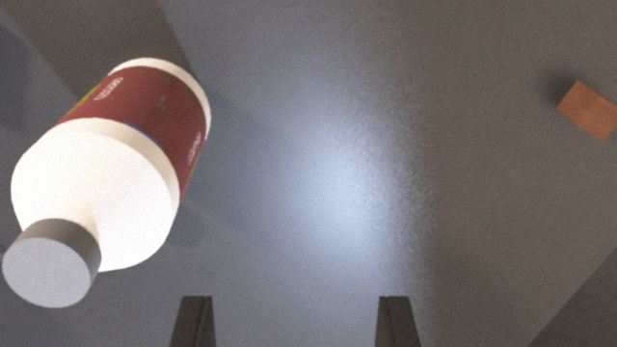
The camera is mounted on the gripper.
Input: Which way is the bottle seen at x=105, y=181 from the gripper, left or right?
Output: Left.
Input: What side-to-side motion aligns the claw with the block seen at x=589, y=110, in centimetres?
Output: 15.8 cm to the right.
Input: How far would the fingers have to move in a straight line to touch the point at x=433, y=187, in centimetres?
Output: Approx. 25.6 cm.
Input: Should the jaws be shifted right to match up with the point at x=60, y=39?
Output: No.
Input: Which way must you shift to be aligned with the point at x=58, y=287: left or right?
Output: Left.
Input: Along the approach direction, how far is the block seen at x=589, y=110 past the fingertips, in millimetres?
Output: Approx. 195 mm.
